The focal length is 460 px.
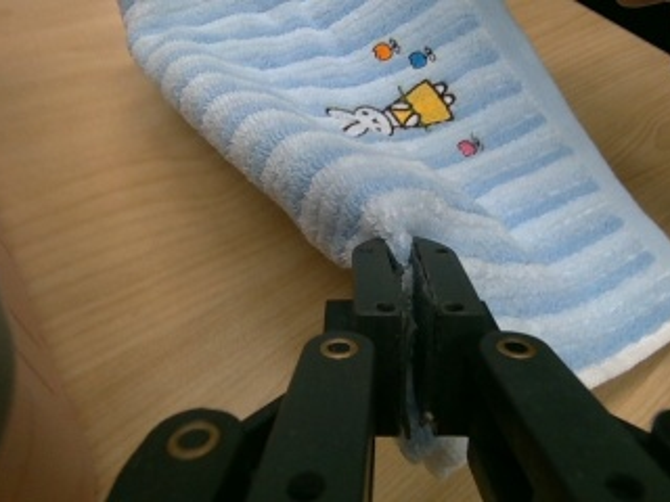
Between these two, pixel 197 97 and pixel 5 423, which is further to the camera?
pixel 197 97

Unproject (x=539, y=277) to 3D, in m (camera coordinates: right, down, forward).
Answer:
(0.074, 0.009, 0.161)

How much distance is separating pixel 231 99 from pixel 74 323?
0.316ft

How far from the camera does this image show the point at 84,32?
261 millimetres

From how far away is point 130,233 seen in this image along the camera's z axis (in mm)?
183

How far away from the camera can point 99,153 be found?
207 millimetres

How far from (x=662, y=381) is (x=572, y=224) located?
0.07m

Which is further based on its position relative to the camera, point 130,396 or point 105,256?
point 105,256

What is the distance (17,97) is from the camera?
22.3 centimetres

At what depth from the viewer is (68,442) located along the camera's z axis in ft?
0.38

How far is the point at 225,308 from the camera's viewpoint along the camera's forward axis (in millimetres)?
168

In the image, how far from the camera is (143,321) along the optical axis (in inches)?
6.38

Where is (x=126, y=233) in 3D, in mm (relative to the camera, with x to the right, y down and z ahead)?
(-82, -7, 183)

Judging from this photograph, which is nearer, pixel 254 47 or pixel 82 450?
pixel 82 450

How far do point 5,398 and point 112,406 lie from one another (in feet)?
0.28

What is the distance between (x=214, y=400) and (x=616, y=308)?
0.480 feet

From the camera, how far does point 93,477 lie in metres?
0.13
